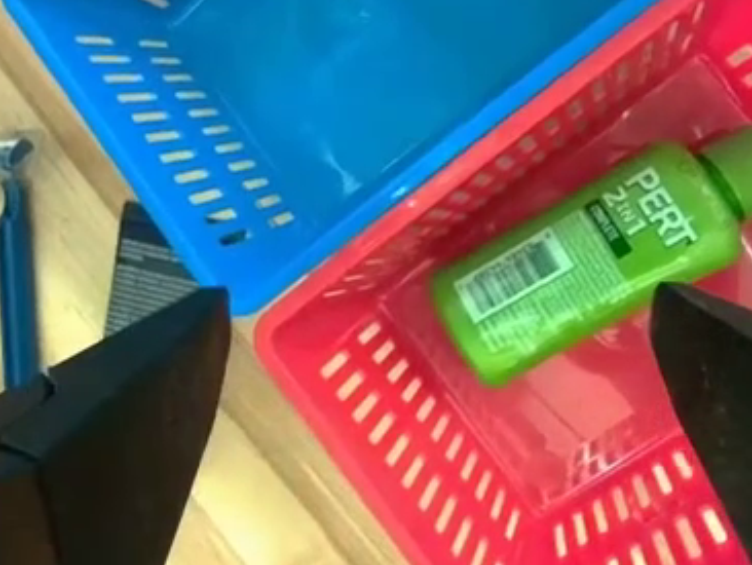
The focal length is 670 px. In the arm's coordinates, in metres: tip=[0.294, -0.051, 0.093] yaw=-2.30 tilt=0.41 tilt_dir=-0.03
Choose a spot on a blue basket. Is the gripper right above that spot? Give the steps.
Blue basket: at (358, 29)
Spot straight below the gripper: (508, 265)
Gap right in the image ≈ -0.050 m
Gap up in the image ≈ 0.071 m
Image right, in the arm's axes = (cos(yaw), sin(yaw)) = (cos(-2.30), sin(-2.30)) = (-0.666, -0.746)
Image up, in the arm's axes = (-sin(yaw), cos(yaw)) = (0.746, -0.666)
Move = gap right × image right + gap up × image up = -0.050 × (-0.666, -0.746) + 0.071 × (0.746, -0.666) = (0.086, -0.010) m
New position = tip + move = (0.294, -0.051) + (0.086, -0.010) = (0.380, -0.061) m
Length of the move = √(0.086² + (-0.010)²) = 0.087 m
Lined up (within 0.02 m)? 0.087 ≥ 0.02, so no
